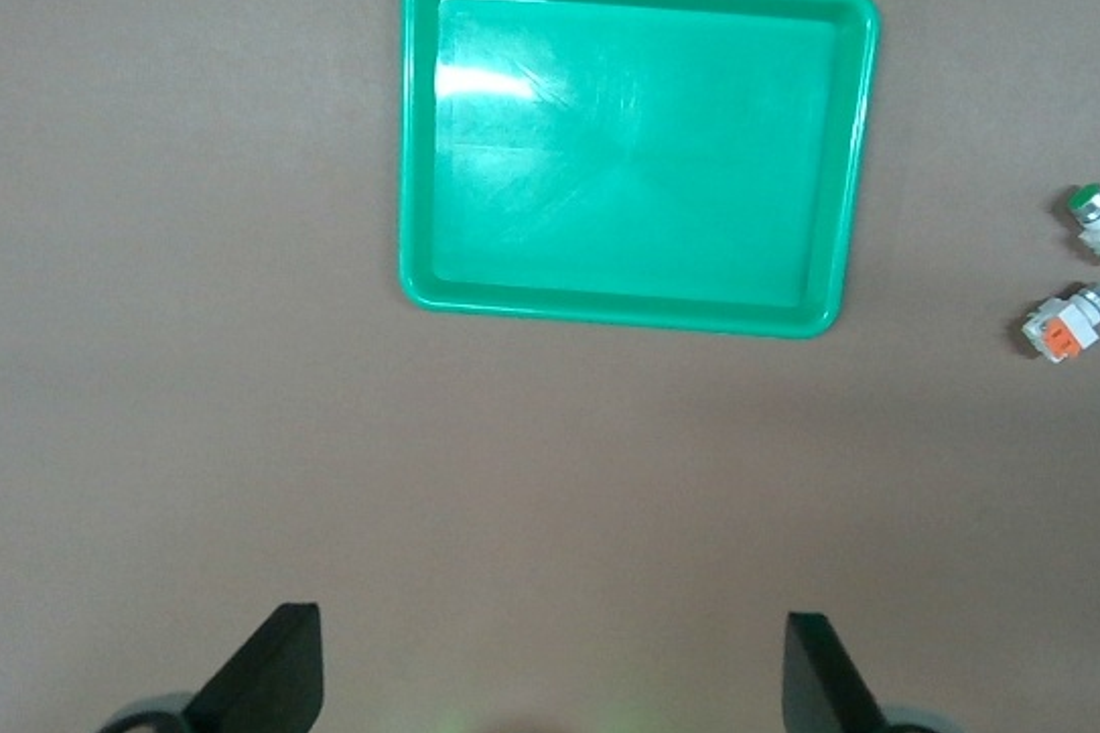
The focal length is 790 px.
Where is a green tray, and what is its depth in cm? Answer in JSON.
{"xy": [638, 149], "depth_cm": 59.8}
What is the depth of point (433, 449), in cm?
66.2
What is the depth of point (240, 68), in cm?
58.8
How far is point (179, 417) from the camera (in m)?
0.658
